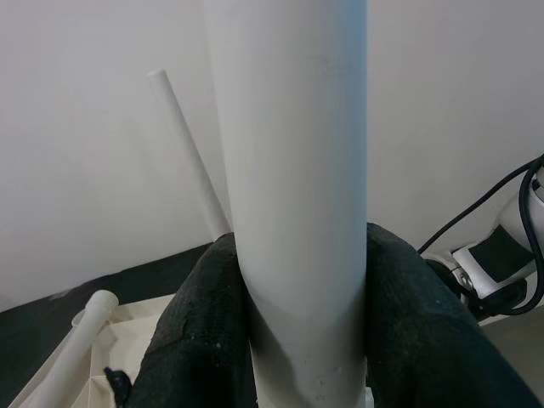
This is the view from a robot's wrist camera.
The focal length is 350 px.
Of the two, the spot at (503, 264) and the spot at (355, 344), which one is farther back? The spot at (503, 264).
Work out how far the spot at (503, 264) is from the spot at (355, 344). Roughly 312 millimeters.
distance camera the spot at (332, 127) Roughly 60 millimeters.
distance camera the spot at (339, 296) Roughly 69 millimeters.
